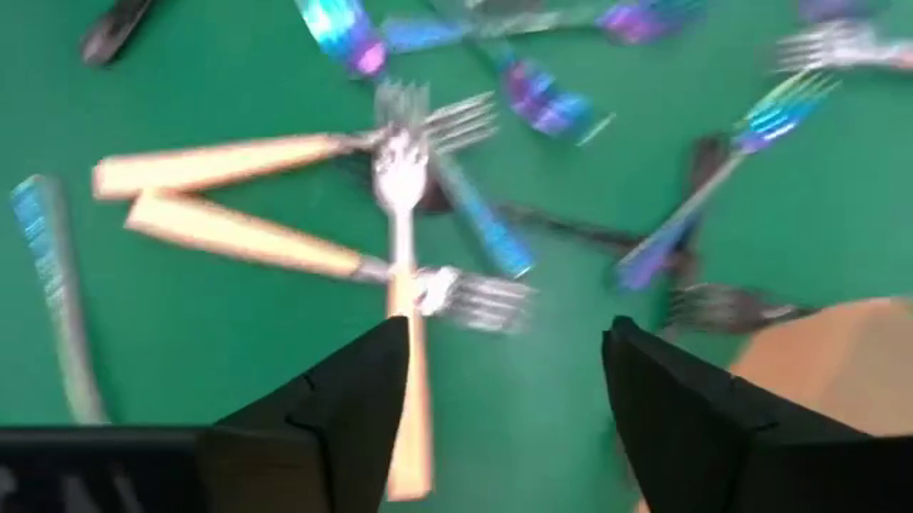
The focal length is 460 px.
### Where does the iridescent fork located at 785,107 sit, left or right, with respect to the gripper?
right

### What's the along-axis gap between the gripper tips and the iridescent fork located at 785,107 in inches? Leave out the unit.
8

